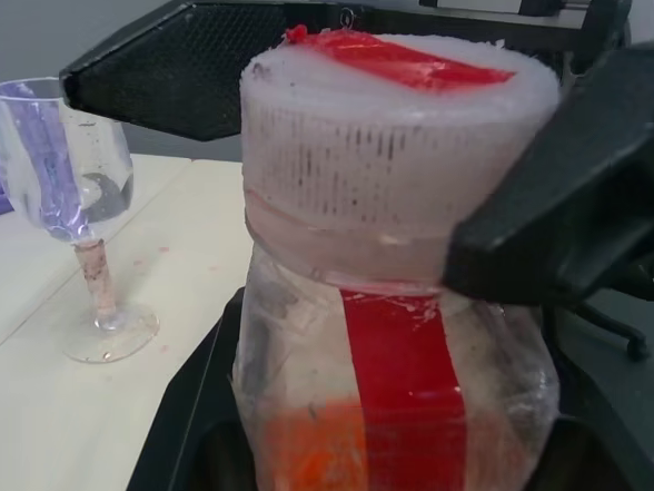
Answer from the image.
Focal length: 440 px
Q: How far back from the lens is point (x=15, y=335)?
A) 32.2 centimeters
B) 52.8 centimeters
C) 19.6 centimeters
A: A
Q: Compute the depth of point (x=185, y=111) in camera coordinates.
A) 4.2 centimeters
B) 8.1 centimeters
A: B
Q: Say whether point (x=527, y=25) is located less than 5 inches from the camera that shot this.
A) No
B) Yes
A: B
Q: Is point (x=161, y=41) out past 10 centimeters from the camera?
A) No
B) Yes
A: A
